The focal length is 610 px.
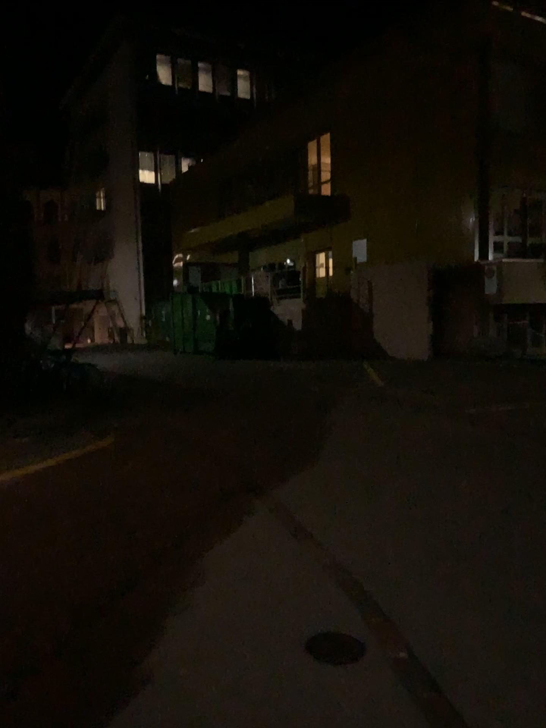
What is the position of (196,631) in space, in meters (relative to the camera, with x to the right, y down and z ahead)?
(-0.35, 1.28, 2.82)

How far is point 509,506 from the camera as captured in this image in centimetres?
459

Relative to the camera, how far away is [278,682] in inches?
96.7

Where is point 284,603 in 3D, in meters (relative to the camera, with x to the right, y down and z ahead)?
(0.06, 1.27, 3.12)

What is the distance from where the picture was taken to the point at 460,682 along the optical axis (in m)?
2.45

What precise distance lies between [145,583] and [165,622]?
47 cm

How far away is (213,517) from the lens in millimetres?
4410

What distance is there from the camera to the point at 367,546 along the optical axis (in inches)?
153

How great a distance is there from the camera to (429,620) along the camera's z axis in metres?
2.94

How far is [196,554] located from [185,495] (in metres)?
1.26

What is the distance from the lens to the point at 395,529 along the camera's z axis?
164 inches

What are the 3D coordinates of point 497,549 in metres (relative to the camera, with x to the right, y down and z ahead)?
(1.42, 1.21, 3.82)

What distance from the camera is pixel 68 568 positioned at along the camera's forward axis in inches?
138

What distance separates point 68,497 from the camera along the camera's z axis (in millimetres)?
4910
